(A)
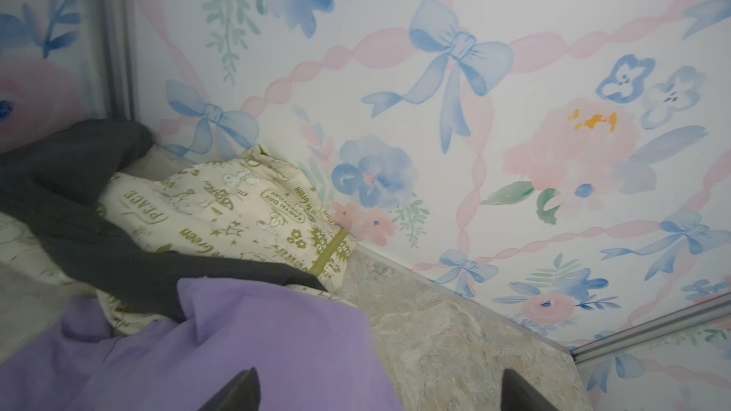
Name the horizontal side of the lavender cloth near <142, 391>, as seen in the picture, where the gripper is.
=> Right.
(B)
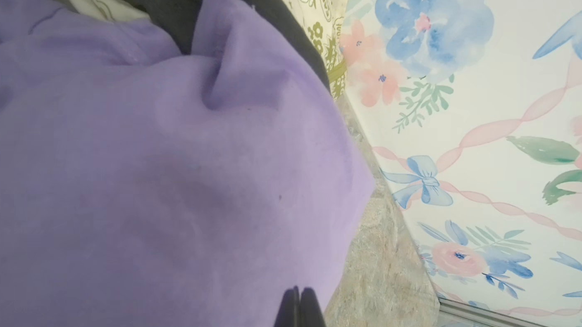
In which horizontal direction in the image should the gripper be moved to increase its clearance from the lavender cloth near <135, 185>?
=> Right.
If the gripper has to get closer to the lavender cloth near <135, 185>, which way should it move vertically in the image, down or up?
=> Up.
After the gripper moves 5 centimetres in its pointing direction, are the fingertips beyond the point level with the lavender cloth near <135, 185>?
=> Yes.
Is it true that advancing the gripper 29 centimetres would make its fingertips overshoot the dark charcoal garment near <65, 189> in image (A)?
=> Yes.
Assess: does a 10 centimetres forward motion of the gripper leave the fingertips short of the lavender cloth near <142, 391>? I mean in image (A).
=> No.
